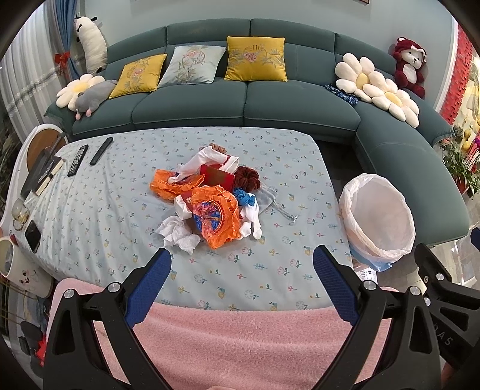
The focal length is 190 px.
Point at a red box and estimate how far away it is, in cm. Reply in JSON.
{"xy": [217, 178], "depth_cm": 44.3}
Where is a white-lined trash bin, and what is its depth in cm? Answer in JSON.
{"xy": [379, 222], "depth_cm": 49.6}
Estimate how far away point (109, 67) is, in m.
1.166
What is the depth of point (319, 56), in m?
1.101
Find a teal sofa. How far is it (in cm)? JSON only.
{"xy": [240, 99], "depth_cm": 95.8}
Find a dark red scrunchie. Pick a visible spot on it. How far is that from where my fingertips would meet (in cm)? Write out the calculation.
Where the fingertips would meet: pixel (240, 243), depth ≈ 13.1 cm
Dark red scrunchie: pixel (247, 178), depth ≈ 43.4 cm
Forward = object depth - fingertip depth = 43.4 - 13.1 = 30.3 cm
Right of the fingertips ≈ 1.5 cm
Down from the fingertips ≈ -7.4 cm
Distance = √(forward² + right² + down²) = √(30.3² + 1.5² + (-7.4)²) = 31.2 cm
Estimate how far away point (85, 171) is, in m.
0.517
